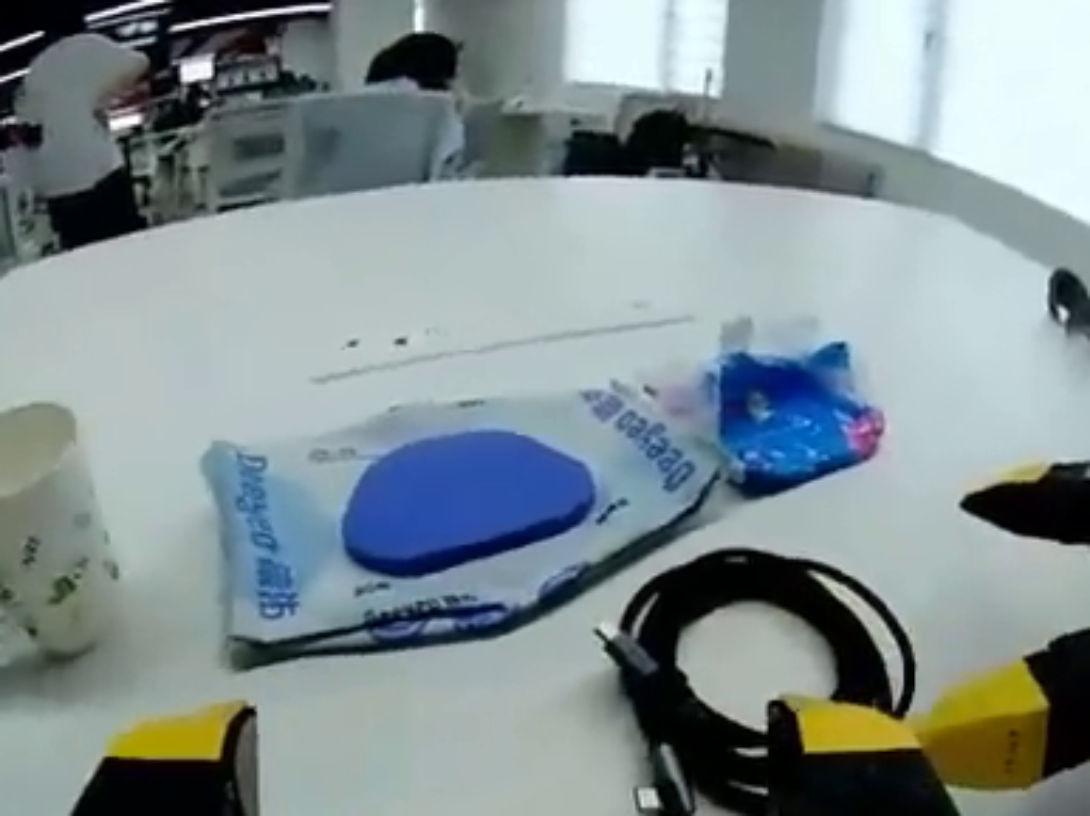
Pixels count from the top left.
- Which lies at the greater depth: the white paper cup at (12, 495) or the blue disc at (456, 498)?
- The blue disc.
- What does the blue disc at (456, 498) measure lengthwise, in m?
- 0.110 m.
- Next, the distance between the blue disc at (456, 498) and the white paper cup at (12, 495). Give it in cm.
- 17.2 cm.
